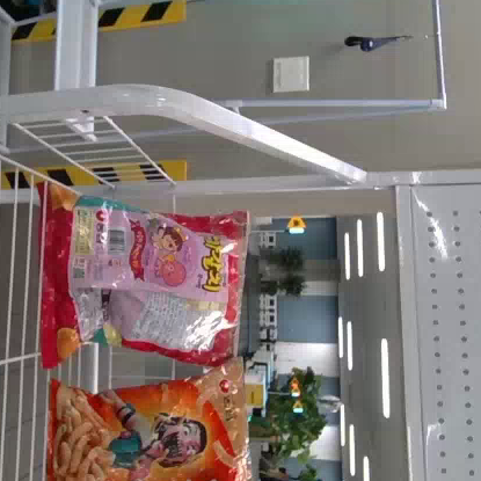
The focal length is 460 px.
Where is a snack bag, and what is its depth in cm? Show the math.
Position in the image: (150, 453)
Edge pixels: (48, 456), (247, 438)
Span in the image = √((247 - 48)² + (456 - 438)²) = 200 px
Physical span ≈ 20.3 cm
Depth = focal length · physical span / span in the image = 460 · 20.3 / 200 = 46.7 cm
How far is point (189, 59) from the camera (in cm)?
164.7
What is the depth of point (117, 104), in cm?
29.3
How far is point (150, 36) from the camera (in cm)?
169.9
